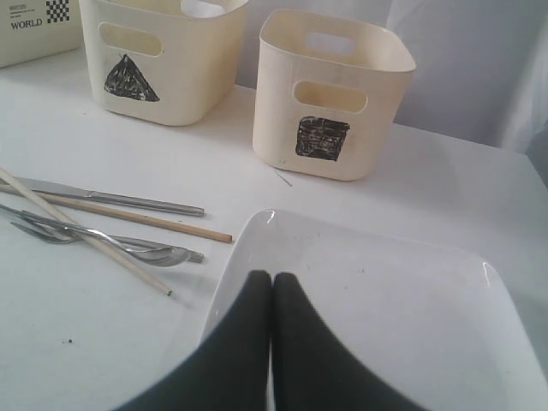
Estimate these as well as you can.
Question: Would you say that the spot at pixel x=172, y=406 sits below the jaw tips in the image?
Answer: Yep.

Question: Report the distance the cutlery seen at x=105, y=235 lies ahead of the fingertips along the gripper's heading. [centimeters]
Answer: The cutlery seen at x=105, y=235 is 24.0 cm ahead.

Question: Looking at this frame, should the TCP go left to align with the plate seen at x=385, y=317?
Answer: Nope.

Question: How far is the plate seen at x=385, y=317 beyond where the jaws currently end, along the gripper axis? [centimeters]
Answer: The plate seen at x=385, y=317 is 18.7 cm ahead.

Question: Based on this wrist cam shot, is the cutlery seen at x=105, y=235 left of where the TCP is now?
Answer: Yep.

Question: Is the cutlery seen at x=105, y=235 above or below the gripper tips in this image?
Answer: The cutlery seen at x=105, y=235 appears above the gripper tips in the image.

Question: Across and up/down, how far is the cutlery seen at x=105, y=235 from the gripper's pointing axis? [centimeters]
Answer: It's 14.6 cm to the left and 10.0 cm down.

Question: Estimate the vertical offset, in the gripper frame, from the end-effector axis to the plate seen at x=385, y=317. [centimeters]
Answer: For the arm to point straight at the plate seen at x=385, y=317, its up/down shift in the gripper frame is 14.9 cm down.

